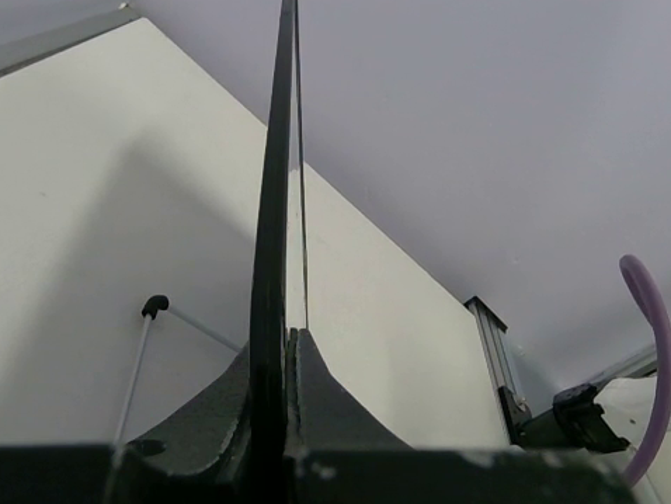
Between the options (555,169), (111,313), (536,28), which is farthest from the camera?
(555,169)

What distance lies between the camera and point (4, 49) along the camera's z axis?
1.576 feet

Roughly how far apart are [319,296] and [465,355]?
1.024 ft

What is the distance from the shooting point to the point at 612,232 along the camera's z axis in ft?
2.95

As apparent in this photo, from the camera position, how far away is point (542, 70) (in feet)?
2.61

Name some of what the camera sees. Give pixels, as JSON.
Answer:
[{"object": "thin wire stand leg", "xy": [141, 350]}]

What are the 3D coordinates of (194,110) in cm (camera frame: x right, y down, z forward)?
(-17.2, -17.2, 66.9)

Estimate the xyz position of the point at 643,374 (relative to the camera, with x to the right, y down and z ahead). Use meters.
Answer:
(0.519, 0.207, 0.945)

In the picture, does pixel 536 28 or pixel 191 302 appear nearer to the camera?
pixel 191 302

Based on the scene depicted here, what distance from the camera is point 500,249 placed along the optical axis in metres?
0.94

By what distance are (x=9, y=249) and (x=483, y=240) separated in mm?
751

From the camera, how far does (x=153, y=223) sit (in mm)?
468

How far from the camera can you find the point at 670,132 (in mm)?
803

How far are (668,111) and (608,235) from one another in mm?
203

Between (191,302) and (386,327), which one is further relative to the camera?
(386,327)

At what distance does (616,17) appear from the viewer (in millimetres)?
748

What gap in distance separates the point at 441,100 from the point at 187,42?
1.256ft

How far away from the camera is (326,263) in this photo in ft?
2.20
